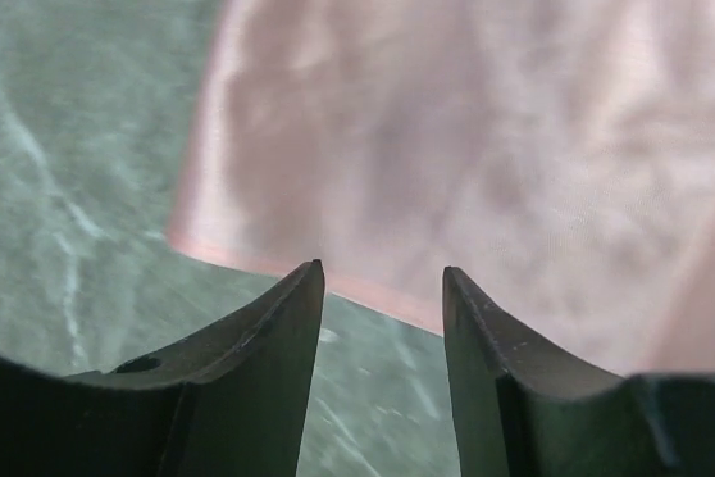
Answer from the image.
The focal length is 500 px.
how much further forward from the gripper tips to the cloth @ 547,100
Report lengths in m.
Around 0.085 m to go.
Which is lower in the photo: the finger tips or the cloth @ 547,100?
The finger tips are lower in the photo.
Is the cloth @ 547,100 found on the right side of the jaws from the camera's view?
yep
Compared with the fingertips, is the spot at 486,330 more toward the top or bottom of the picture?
The spot at 486,330 is nearer the bottom of the picture than the fingertips.
